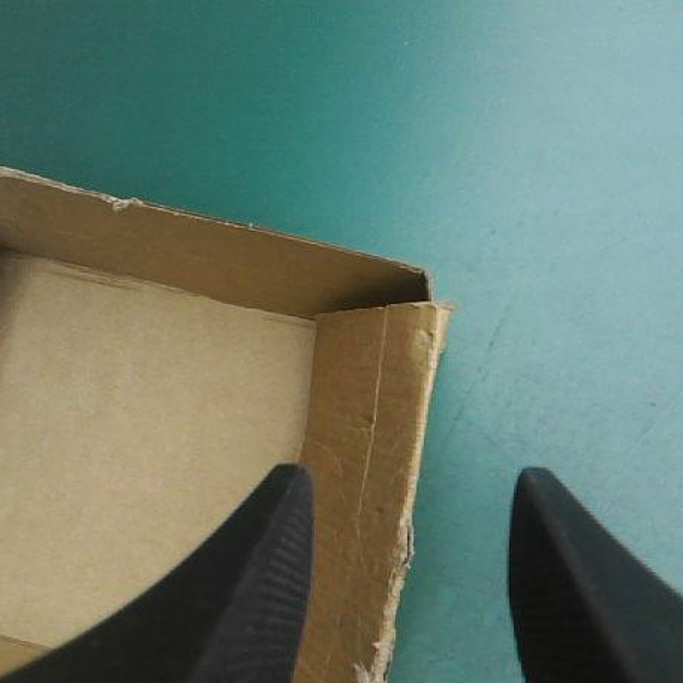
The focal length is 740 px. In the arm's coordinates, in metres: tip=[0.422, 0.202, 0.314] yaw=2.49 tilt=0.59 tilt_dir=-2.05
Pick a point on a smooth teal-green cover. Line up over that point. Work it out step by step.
Smooth teal-green cover: pixel (635, 186)
Where the gripper would land: (457, 502)
Gap right in the image ≈ 0.087 m
Gap up in the image ≈ 0.155 m
Image right, in the arm's axes = (cos(yaw), sin(yaw)) = (cos(2.49), sin(2.49)) = (-0.795, 0.606)
Image up, in the arm's axes = (-sin(yaw), cos(yaw)) = (-0.606, -0.795)
Move = gap right × image right + gap up × image up = 0.087 × (-0.795, 0.606) + 0.155 × (-0.606, -0.795) = (-0.163, -0.071) m
Goal = tip + move = (0.422, 0.202) + (-0.163, -0.071) = (0.259, 0.131) m
Length of the move = √((-0.163)² + (-0.071)²) = 0.178 m
Already lined up (within 0.02 m)? 0.178 ≥ 0.02, so no
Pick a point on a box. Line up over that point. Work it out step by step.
Box: pixel (150, 355)
Where the gripper would land: (457, 502)
Gap right in the image ≈ -0.143 m
Gap up in the image ≈ 0.063 m
Image right, in the arm's axes = (cos(yaw), sin(yaw)) = (cos(2.49), sin(2.49)) = (-0.795, 0.606)
Image up, in the arm's axes = (-sin(yaw), cos(yaw)) = (-0.606, -0.795)
Move = gap right × image right + gap up × image up = -0.143 × (-0.795, 0.606) + 0.063 × (-0.606, -0.795) = (0.076, -0.137) m
Goal = tip + move = (0.422, 0.202) + (0.076, -0.137) = (0.498, 0.065) m
Length of the move = √(0.076² + (-0.137)²) = 0.157 m
Already lined up (within 0.02 m)? 0.157 ≥ 0.02, so no
